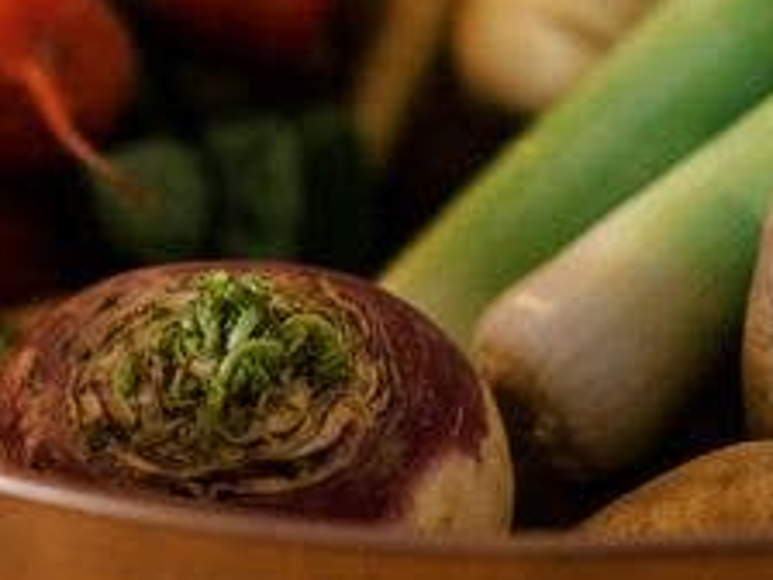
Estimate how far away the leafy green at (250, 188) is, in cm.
59.3
